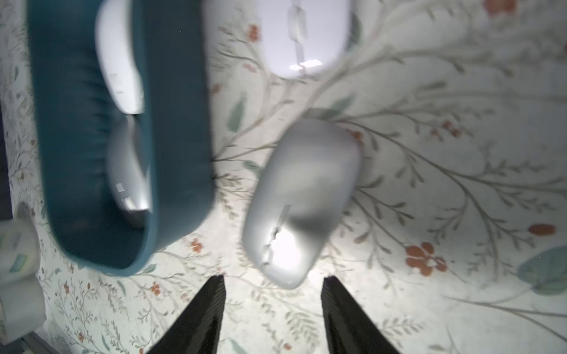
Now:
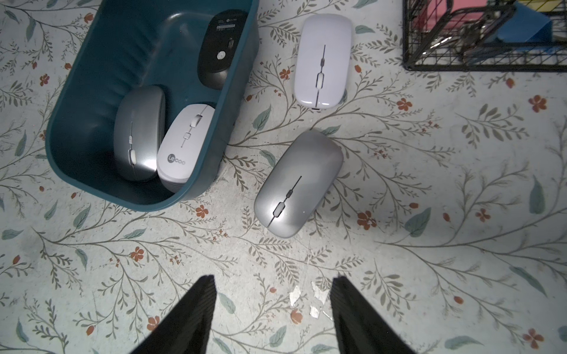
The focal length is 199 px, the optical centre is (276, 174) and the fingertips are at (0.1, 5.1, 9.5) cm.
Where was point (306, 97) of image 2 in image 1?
[282, 62]
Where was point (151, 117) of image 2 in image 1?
[127, 157]
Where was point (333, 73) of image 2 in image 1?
[320, 2]
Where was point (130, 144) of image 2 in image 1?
[121, 193]
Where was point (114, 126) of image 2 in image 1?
[107, 179]
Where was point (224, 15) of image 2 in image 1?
out of view
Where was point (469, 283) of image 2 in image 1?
out of view
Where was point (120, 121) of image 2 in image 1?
[110, 172]
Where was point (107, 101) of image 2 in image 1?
[90, 156]
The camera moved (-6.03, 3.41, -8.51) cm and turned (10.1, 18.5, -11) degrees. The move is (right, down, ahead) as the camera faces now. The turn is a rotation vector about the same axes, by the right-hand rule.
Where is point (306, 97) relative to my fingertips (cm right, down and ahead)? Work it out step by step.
In image 1: (282, 62)
Lens distortion: small
With the camera's turn undone = (282, 62) rotated by (-10.1, -18.5, 11) degrees = (236, 99)
Disparity in x = 236 - 306 = -70 px
Pixels from centre = 236 - 276 = -40 px
Depth = (focal length × move right - pixels from centre × move ahead) / disparity = (199 × (-6.03) - (-40) × (-8.51)) / (-70) = (-1199.97 - 340.4) / (-70) = -1540.37 / (-70) = 22.0 cm
Right of the camera ≈ 3.3 cm
Down from the camera ≈ -8.0 cm
From the fingertips = (right, down, depth) - fingertips = (3.3, -8.0, 22.0) - (0.1, 5.1, 9.5) = (3.2, -13.1, 12.5) cm
Between the fingers? no
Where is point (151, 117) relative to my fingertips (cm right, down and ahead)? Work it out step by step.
In image 1: (127, 157)
Lens distortion: small
With the camera's turn undone = (127, 157) rotated by (-10.1, -18.5, 11) degrees = (-1, 146)
Disparity in x = -1 - 151 = -152 px
Pixels from centre = -1 - 276 = -277 px
Depth = (focal length × move right - pixels from centre × move ahead) / disparity = (199 × (-6.03) - (-277) × (-8.51)) / (-152) = (-1199.97 - 2357.27) / (-152) = -3557.24 / (-152) = 23.4 cm
Right of the camera ≈ -14.7 cm
Down from the camera ≈ -6.2 cm
From the fingertips = (right, down, depth) - fingertips = (-14.7, -6.2, 23.4) - (0.1, 5.1, 9.5) = (-14.8, -11.3, 13.9) cm
Between the fingers? no
